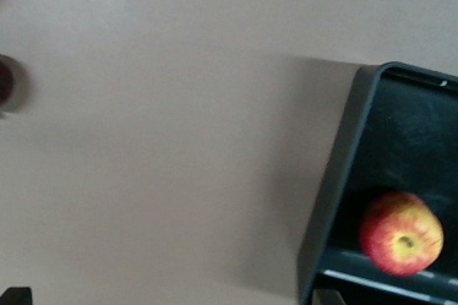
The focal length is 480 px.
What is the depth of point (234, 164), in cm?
48.8
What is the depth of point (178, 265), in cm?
52.0
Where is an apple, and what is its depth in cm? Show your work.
Pixel: (401, 233)
Opposite edges: (371, 204), (430, 264)
Apparent size = √((430 - 371)² + (264 - 204)²) = 84 px
Actual size ≈ 7.2 cm
Depth = focal length · actual size / apparent size = 480 · 7.2 / 84 = 41.1 cm
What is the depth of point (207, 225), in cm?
50.6
